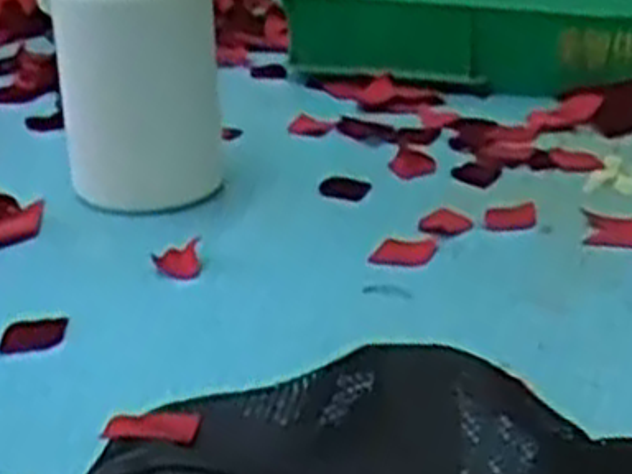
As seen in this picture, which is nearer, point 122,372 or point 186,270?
point 122,372

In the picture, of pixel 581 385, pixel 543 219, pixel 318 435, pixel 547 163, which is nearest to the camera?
pixel 318 435

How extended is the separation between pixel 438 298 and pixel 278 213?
0.166 meters

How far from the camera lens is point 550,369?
64.3 centimetres

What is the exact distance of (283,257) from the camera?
769 millimetres

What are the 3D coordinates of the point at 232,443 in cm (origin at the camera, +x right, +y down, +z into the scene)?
(-3.1, 7.7, 47.4)

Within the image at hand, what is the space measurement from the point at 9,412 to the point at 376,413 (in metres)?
0.231

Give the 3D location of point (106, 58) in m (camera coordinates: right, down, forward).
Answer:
(-0.131, -0.112, 0.798)

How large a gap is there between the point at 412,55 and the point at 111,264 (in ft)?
1.179

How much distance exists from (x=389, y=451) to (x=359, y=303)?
10.04 inches

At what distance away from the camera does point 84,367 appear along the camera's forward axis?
66.4 cm

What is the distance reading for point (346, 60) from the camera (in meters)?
1.037

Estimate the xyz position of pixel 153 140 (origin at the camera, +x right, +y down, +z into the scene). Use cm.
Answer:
(-10.4, -6.2, 82.2)

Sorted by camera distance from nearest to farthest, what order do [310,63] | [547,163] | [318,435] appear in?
[318,435] → [547,163] → [310,63]

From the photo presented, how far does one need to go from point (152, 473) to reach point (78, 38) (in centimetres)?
40.5

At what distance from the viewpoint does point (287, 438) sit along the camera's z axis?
472 mm

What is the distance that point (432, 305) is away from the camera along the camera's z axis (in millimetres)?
690

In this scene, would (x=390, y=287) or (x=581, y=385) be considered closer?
(x=581, y=385)

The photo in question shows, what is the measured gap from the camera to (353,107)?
98.7 cm

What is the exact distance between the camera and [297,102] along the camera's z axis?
1019mm

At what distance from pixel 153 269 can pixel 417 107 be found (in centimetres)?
32.6

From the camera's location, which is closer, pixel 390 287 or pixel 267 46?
pixel 390 287

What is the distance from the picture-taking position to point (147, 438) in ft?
1.559
